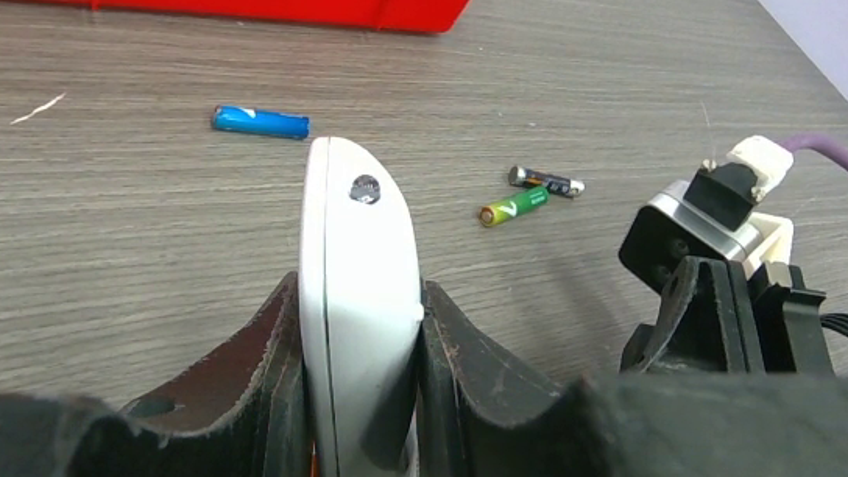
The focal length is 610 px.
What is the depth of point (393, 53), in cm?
34.8
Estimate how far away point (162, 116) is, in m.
0.262
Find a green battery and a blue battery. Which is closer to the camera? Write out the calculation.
Green battery: pixel (526, 201), depth ≈ 30.5 cm
Blue battery: pixel (231, 117), depth ≈ 26.5 cm
Comparison: 26.5 < 30.5
Closer to the camera: blue battery
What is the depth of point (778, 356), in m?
0.174
